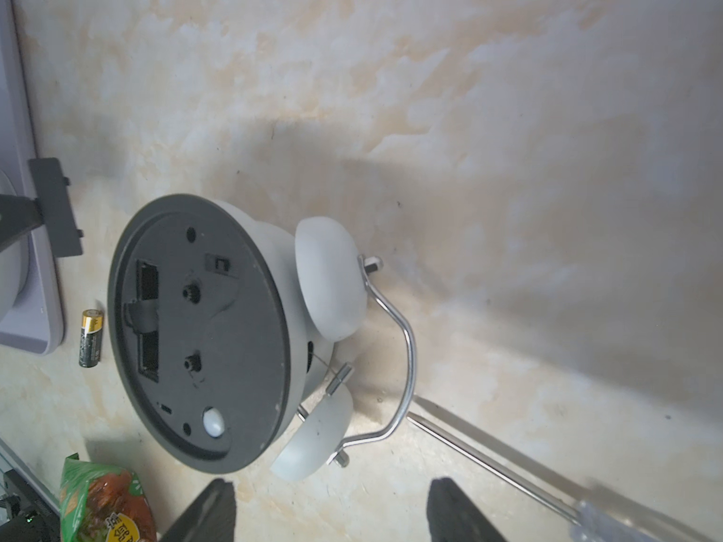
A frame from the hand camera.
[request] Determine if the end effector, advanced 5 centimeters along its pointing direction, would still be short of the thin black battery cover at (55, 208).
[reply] Yes.
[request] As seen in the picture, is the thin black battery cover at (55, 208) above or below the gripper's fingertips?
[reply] The thin black battery cover at (55, 208) appears above the gripper's fingertips in the picture.
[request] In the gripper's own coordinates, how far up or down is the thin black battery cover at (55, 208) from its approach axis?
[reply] It's 4.8 centimeters up.
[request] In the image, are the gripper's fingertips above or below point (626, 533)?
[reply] The gripper's fingertips appear above point (626, 533) in the image.
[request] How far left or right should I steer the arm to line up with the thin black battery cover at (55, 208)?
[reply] It's 17.1 centimeters left.
